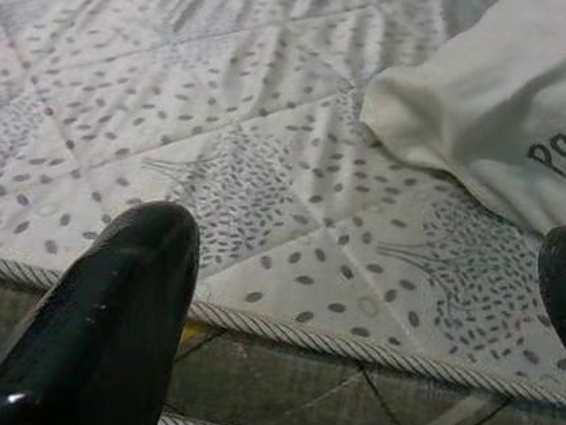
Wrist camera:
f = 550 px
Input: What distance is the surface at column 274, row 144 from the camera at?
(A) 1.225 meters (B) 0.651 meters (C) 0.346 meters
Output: (C) 0.346 meters
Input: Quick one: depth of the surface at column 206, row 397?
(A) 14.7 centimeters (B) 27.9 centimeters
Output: (B) 27.9 centimeters
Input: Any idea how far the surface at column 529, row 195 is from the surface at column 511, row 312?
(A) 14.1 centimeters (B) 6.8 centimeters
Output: (B) 6.8 centimeters
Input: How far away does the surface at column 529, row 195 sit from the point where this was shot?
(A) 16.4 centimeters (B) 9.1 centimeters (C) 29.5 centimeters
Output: (C) 29.5 centimeters
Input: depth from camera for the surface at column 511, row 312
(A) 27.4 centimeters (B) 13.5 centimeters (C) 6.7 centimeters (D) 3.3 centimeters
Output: (A) 27.4 centimeters
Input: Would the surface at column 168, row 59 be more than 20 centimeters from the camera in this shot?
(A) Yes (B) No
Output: (A) Yes
